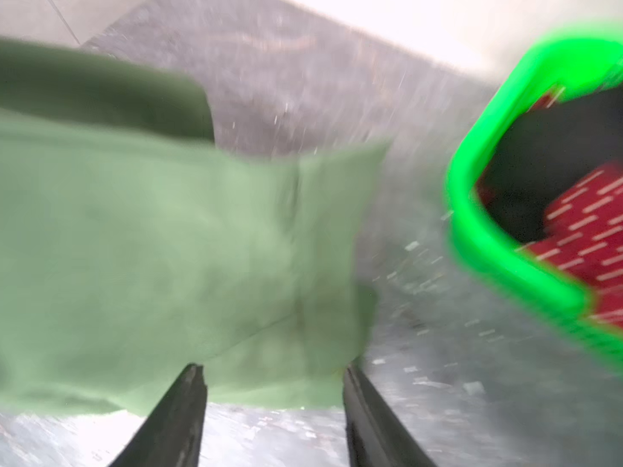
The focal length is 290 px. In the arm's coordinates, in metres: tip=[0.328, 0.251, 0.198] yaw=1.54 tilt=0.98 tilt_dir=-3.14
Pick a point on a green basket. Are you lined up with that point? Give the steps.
Green basket: pixel (584, 60)
Where the gripper would land if lowered vertically: (287, 385)
Error right in the image ~ 0.289 m
Error up in the image ~ 0.253 m
Image right, in the arm's axes = (cos(yaw), sin(yaw)) = (cos(1.54), sin(1.54)) = (0.031, 1.000)
Image up, in the arm's axes = (-sin(yaw), cos(yaw)) = (-1.000, 0.031)
Move = error right * image right + error up * image up = 0.289 * (0.031, 1.000) + 0.253 * (-1.000, 0.031) = (-0.244, 0.297) m
Goal = tip + move = (0.328, 0.251) + (-0.244, 0.297) = (0.084, 0.548) m
Length of the move = sqrt((-0.244)**2 + 0.297**2) = 0.384 m
Lined up (within 0.02 m)? 0.384 >= 0.02, so no
